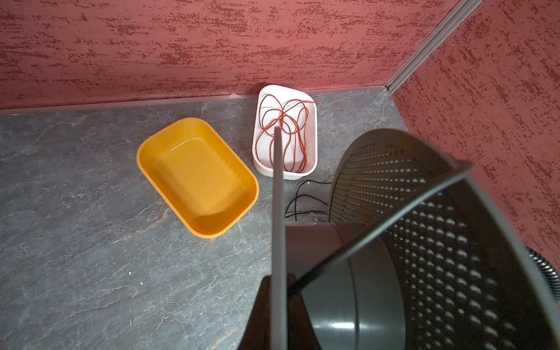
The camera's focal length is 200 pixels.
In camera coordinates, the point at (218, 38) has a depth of 43.8 centimeters.
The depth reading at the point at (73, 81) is 43.5 centimeters.
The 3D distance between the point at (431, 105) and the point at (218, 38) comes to 71.6 centimeters.
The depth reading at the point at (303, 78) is 62.6 centimeters.
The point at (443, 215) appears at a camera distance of 7.6 centimeters.
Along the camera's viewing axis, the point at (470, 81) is 58.1 centimeters out.
